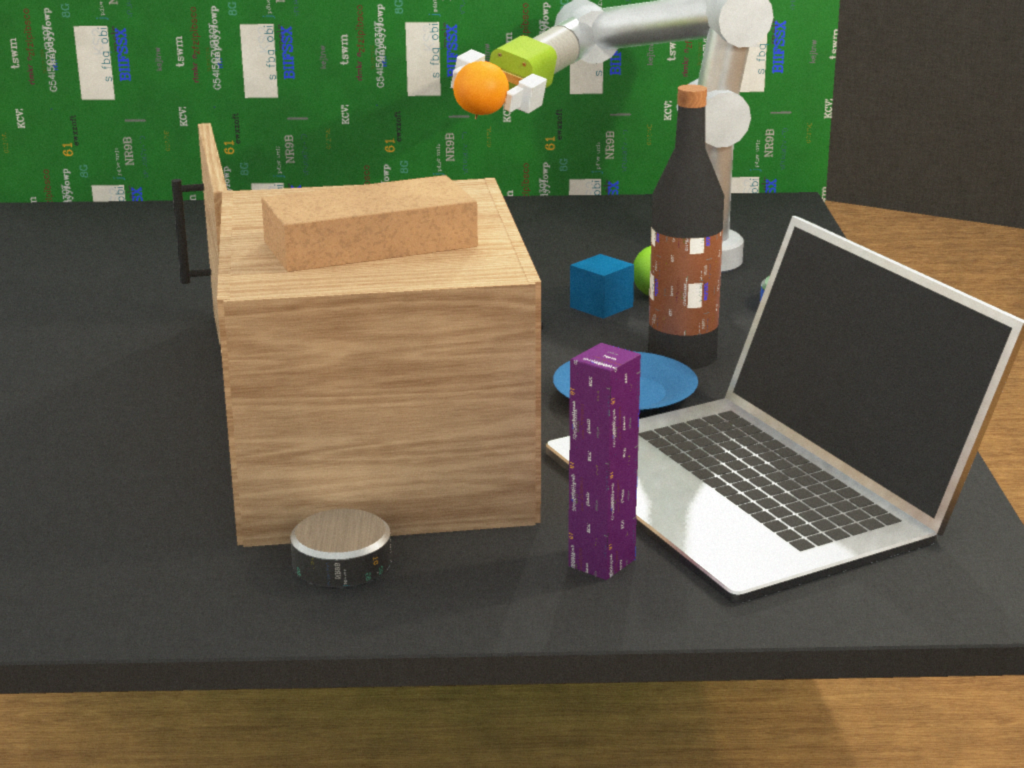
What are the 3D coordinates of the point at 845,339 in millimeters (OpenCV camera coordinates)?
(317, -42, 1603)

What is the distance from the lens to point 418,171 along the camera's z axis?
7.807 ft

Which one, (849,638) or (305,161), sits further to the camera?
(305,161)

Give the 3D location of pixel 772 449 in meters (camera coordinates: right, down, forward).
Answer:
(0.251, 0.063, 1.625)

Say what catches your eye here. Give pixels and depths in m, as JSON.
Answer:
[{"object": "laptop", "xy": [826, 423], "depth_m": 1.608}, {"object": "box", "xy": [369, 222], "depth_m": 1.461}]

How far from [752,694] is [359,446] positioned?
4.235ft

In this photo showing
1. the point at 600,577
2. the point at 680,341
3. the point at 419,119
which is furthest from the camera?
the point at 419,119

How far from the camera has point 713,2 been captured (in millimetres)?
1996

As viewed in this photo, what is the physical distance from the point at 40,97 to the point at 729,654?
1425mm

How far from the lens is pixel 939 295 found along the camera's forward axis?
59.57 inches

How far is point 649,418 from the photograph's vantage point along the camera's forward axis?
169.2cm

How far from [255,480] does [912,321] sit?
0.61 metres

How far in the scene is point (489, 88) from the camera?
1.94m

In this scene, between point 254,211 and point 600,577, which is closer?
point 600,577

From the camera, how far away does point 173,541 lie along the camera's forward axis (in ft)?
4.90

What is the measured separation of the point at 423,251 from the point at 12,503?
1.483 feet

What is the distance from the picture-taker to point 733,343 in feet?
6.23

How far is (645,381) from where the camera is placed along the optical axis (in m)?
1.79
